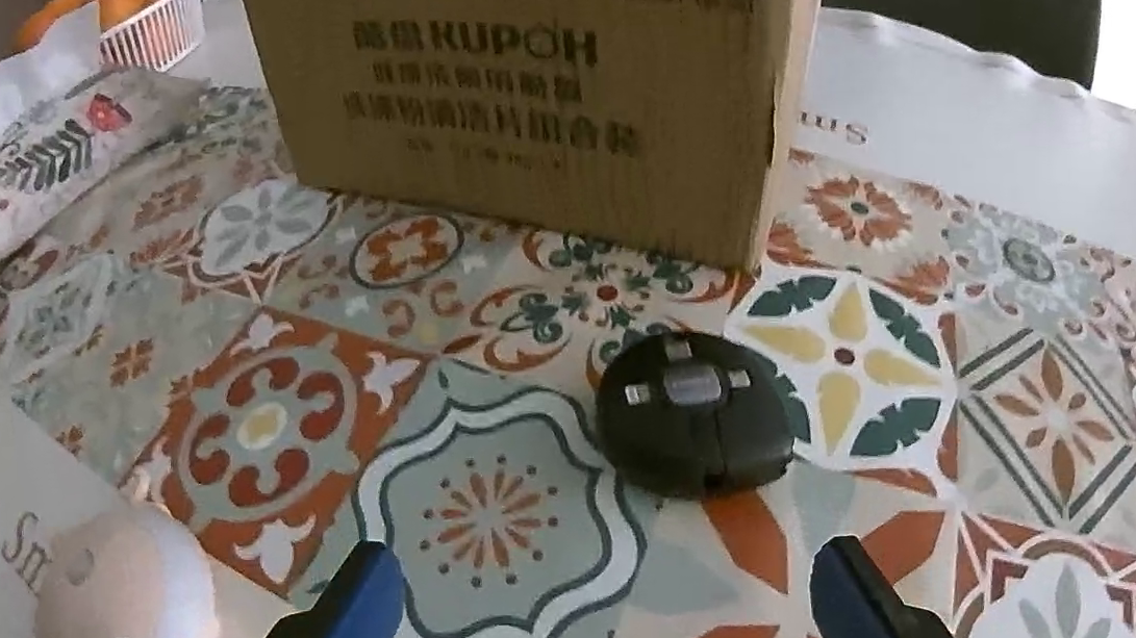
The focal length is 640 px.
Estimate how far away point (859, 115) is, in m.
0.348
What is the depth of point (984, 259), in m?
0.259
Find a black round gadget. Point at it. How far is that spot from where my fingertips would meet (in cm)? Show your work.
Where the fingertips would meet: pixel (609, 554), depth ≈ 12.9 cm
Black round gadget: pixel (689, 409), depth ≈ 17.5 cm
Forward = object depth − fingertip depth = 17.5 − 12.9 = 4.6 cm
Right of the fingertips ≈ 2.2 cm
Down from the fingertips ≈ -2.8 cm
Distance = √(forward² + right² + down²) = √(4.6² + 2.2² + (-2.8)²) = 5.8 cm
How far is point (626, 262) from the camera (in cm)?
25.5
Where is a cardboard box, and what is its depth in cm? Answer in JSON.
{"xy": [569, 39], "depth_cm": 19.1}
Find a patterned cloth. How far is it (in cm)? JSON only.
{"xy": [1077, 457], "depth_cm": 18.9}
